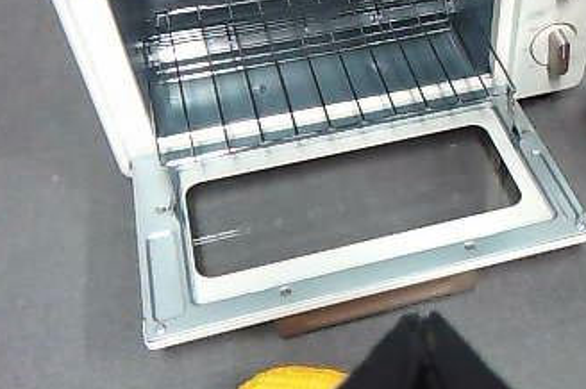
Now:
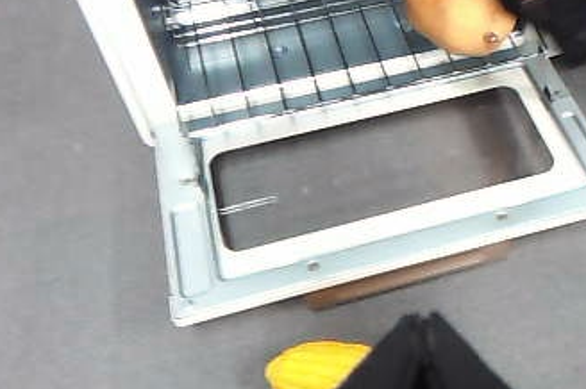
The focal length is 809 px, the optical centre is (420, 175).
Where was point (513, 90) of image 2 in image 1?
[483, 128]
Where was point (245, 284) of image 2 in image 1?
[218, 309]
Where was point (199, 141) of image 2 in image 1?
[176, 171]
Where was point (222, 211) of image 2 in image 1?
[196, 241]
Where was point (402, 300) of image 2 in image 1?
[372, 328]
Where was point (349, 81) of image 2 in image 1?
[325, 117]
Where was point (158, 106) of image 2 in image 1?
[137, 137]
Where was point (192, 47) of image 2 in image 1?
[172, 83]
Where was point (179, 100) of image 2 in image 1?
[159, 133]
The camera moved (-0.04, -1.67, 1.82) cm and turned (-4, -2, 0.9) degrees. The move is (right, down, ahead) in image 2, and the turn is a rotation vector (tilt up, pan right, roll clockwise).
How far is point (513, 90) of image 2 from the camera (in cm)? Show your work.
Same point in image 1: (483, 128)
Lens distortion: small
Without the rotation = (483, 128) rotated by (4, 2, -0.9) degrees = (511, 70)
Disparity in y = 70 − 90 = -20 px
Pixels from centre = 70 − 175 = -105 px
Depth = (focal length × move down − pixels from centre × move ahead) / disparity = (809 × (-1.67) − (-105) × 1.82) / (-20) = (-1351.03 − (-191.1)) / (-20) = -1159.93 / (-20) = 58.0 cm
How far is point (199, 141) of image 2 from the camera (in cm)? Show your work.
Same point in image 1: (176, 171)
Lens distortion: small
Without the rotation = (176, 171) rotated by (4, 2, -0.9) degrees = (205, 118)
Disparity in y = 118 − 141 = -23 px
Pixels from centre = 118 − 175 = -57 px
Depth = (focal length × move down − pixels from centre × move ahead) / disparity = (809 × (-1.67) − (-57) × 1.82) / (-23) = (-1351.03 − (-103.74)) / (-23) = -1247.29 / (-23) = 54.2 cm
